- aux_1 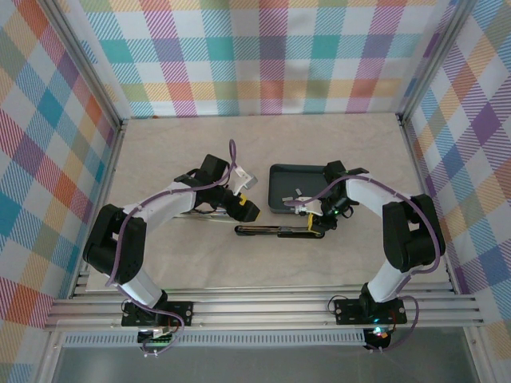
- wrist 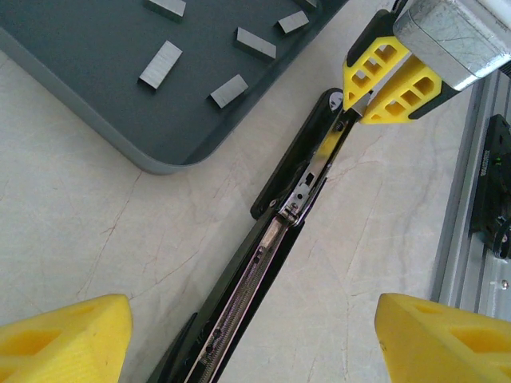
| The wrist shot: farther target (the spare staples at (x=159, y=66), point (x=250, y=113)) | point (x=250, y=113) |
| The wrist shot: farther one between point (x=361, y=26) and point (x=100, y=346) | point (x=361, y=26) |
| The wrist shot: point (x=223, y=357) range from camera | 0.161 metres |
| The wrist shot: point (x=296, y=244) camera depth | 0.231 metres |
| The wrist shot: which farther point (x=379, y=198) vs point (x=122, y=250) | point (x=379, y=198) |
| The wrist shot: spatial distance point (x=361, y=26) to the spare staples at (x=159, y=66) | 0.246 metres |
